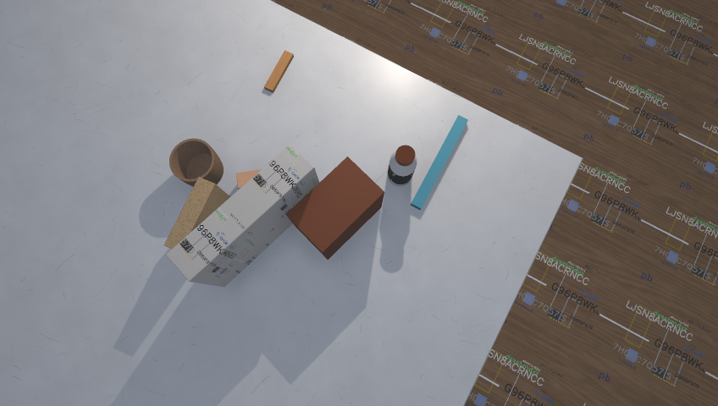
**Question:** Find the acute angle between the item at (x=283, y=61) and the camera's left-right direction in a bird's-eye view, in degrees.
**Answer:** 65

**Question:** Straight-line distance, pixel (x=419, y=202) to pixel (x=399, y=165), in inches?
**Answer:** 3.9

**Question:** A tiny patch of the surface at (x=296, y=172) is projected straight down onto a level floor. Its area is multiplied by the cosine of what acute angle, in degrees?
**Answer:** 0

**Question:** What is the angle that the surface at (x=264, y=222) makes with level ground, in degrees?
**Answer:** 90

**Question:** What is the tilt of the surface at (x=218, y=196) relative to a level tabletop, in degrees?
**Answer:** 90

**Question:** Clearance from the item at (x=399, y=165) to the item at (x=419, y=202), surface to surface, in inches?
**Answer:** 0.8

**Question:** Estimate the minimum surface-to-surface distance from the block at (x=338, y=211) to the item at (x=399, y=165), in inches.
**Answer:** 1.7

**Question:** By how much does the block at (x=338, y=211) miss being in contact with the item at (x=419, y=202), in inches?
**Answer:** 2.0

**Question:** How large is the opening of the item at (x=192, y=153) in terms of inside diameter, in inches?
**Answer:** 2.6

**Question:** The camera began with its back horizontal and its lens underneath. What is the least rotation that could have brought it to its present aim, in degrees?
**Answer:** 13

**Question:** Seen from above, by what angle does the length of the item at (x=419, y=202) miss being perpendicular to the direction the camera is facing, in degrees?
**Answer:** 61

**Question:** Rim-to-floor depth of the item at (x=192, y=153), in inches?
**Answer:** 2.2

